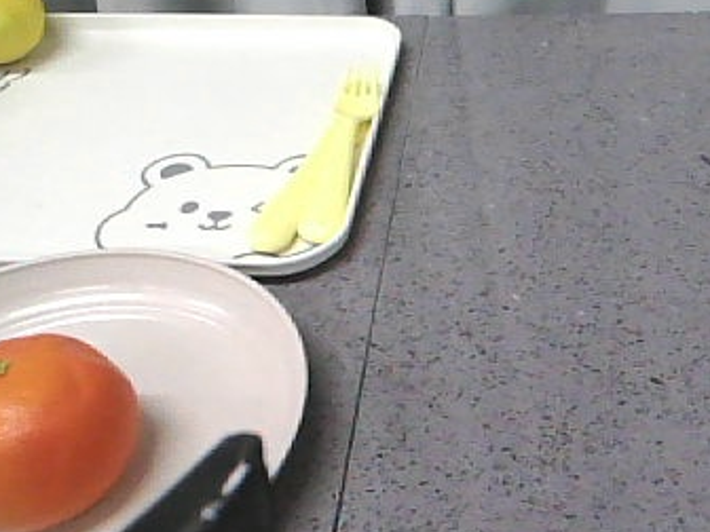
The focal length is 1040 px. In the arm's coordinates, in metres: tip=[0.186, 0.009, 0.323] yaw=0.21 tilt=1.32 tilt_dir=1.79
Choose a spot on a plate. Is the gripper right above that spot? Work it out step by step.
Plate: at (201, 334)
Spot straight below the gripper: below the picture
Error right in the picture ~ -0.152 m
Error up in the picture ~ 0.266 m
Picture right, in the arm's axes = (cos(yaw), sin(yaw)) = (cos(0.21), sin(0.21)) = (0.978, 0.208)
Picture up, in the arm's axes = (-sin(yaw), cos(yaw)) = (-0.208, 0.978)
Move = error right * picture right + error up * picture up = -0.152 * (0.978, 0.208) + 0.266 * (-0.208, 0.978) = (-0.204, 0.229) m
New position = tip + move = (0.186, 0.009) + (-0.204, 0.229) = (-0.018, 0.238) m
Distance to move = sqrt((-0.204)**2 + 0.229**2) = 0.307 m
Lined up (within 0.02 m)? 0.307 >= 0.02, so no
